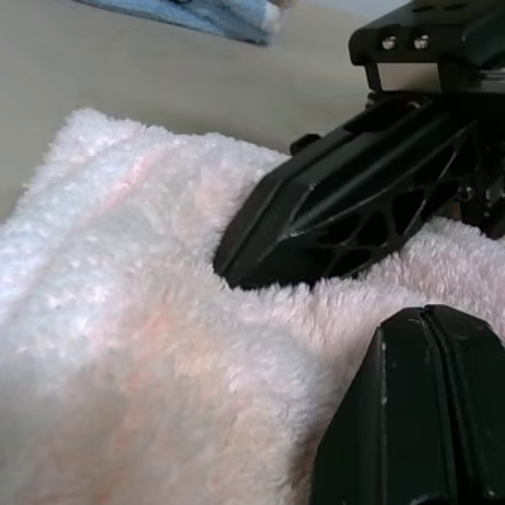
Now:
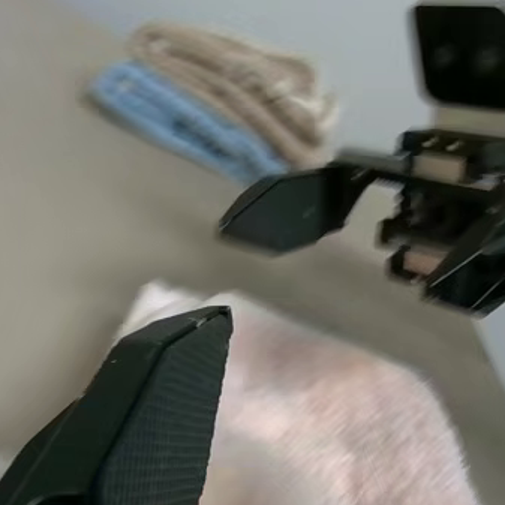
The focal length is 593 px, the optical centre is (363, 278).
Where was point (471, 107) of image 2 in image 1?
moved
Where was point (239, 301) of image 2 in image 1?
[219, 133]
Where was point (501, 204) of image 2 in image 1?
moved
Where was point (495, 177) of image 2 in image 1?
moved
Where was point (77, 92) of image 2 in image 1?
out of view
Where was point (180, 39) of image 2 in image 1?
out of view
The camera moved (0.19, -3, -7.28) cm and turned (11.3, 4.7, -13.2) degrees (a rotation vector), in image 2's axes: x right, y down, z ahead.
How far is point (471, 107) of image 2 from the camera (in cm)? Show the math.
In image 1: it moved, so can't triangulate
Depth by eye ≈ 22.5 cm
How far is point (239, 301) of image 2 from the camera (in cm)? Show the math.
In image 1: (219, 133)
Lens distortion: small
Without the rotation = (219, 133) rotated by (-11.3, -4.7, 13.2) degrees = (196, 216)
Disparity in y = 216 − 301 = -85 px
Pixels from centre = 216 − 278 = -62 px
Depth = (focal length × move down − pixels from centre × move ahead) ÷ disparity = (593 × (-3) − (-62) × (-7.28)) ÷ (-85) = (-1779 − 451.36) ÷ (-85) = -2230.36 ÷ (-85) = 26.2 cm
